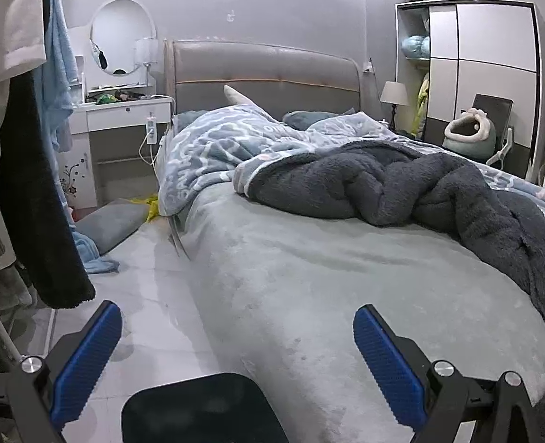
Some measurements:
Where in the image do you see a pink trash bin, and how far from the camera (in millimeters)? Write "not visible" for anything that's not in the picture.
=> not visible
Do you have the bed in sight?
=> Yes
Taking depth into account, what's the distance between the spot at (113, 359) and the spot at (339, 202)?
=> Approximately 743mm
farther from camera: the spot at (91, 20) or the pale floor at (153, 288)? Write "not visible" for anything that's not in the picture.
=> The spot at (91, 20)
Please report how much more distance separates the camera from the spot at (188, 29) than from the spot at (246, 376).
=> Approximately 1152mm
